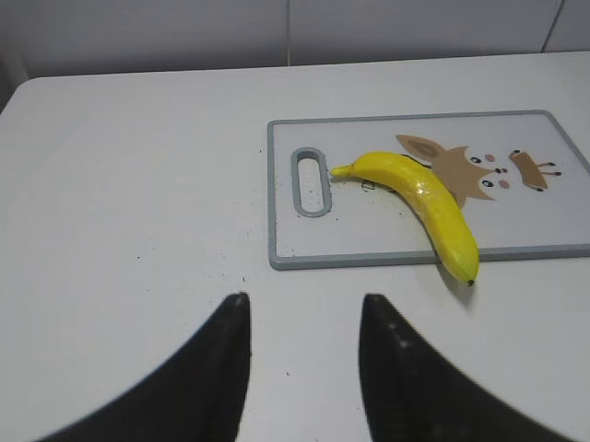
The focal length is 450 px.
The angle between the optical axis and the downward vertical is 41°.
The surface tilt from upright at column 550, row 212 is 89°.
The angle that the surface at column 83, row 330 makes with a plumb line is 90°.
